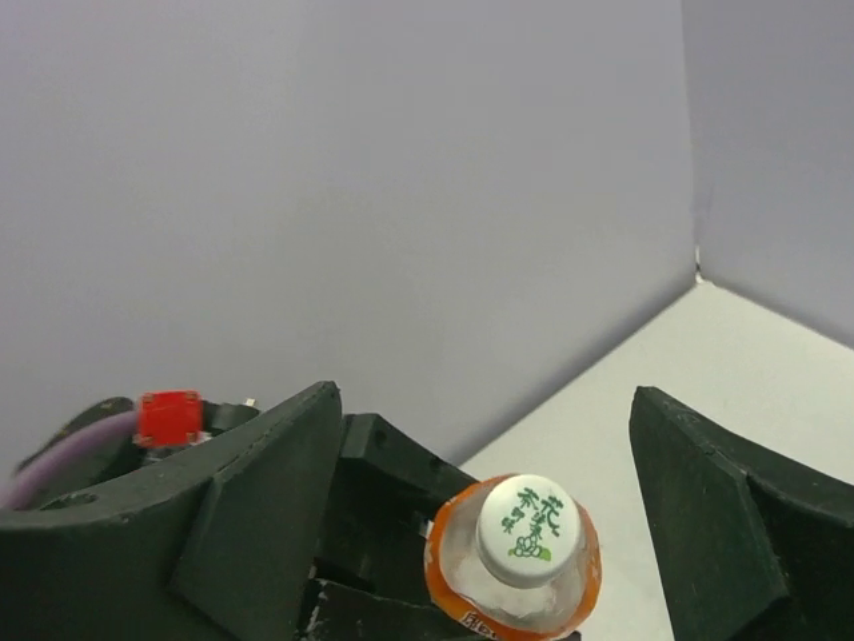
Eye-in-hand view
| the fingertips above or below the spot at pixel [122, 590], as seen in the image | above |
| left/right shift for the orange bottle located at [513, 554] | 0.008m to the right |
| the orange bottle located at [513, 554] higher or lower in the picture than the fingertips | lower |
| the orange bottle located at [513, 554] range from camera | 0.164m |
